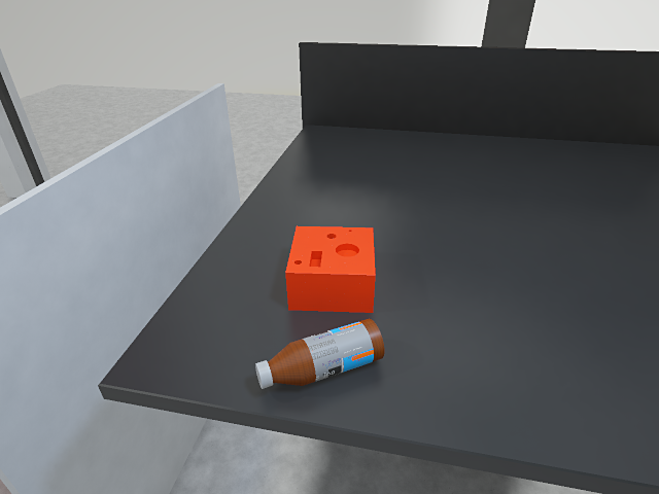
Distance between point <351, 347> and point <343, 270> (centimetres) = 13
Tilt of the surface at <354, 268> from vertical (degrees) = 90
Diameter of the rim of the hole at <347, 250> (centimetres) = 4
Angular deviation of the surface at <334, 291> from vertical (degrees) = 0
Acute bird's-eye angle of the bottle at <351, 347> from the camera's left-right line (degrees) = 23
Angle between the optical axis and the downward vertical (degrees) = 56
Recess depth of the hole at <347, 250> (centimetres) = 1
